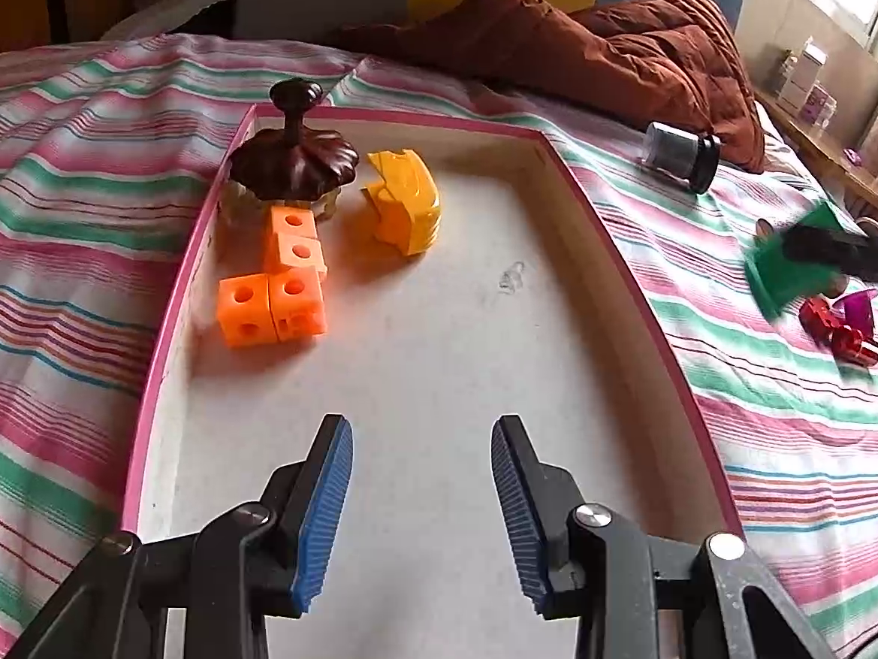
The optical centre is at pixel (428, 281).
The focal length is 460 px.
Roughly where is the pink-rimmed box lid relative to the camera, in cm? Use x right, y down, z forward for the axes and give x, y, z. -> 3.5, 2.2, 19.0
What is the camera-relative position of the black-capped jar, in cm, with the axes x right, y down, z forward? -> 22.6, -13.1, 34.0
I need the 3D location of the yellow toy in the camera's coordinate frame (x right, y down, z forward). What is it in cm? -> -0.8, -4.1, 20.3
